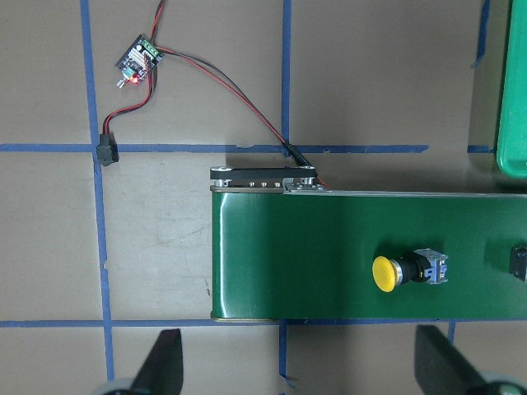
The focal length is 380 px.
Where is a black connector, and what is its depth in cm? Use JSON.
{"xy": [107, 148], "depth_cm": 46.5}
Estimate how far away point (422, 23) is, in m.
0.466
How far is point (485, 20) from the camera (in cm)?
46.8
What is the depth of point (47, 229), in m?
0.493
